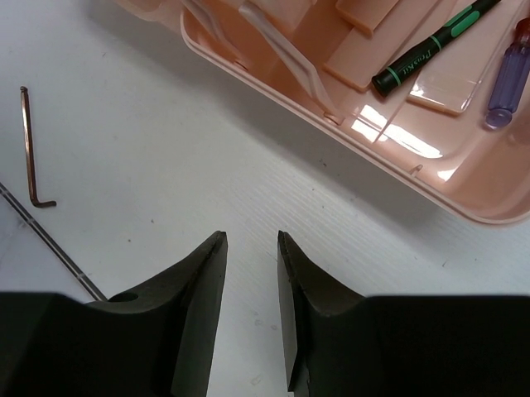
Seen from the wrist camera, if the loose hex key seen at column 29, row 141 were carried over to a box held by the gripper, which way would the loose hex key seen at column 29, row 141 move, left or right?
Right.
If I want to set a napkin beside the loose hex key seen at column 29, row 141 on the side away from the dark-handled precision screwdriver seen at column 431, row 46, which side of the loose hex key seen at column 29, row 141 is that in the image, left or right?
Left.
If the photo were rotated 180 degrees, which side would the dark-handled precision screwdriver seen at column 431, row 46 end up on, left or right?
Left.
With focus locked on the loose hex key seen at column 29, row 141, does the dark-handled precision screwdriver seen at column 431, row 46 sit in front of the focus or behind the focus?
In front of the focus.
